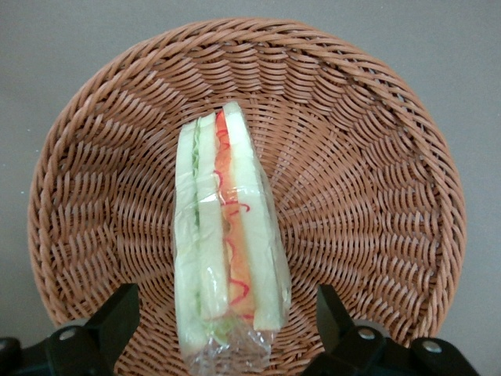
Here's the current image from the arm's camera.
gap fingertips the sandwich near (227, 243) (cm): 3.4
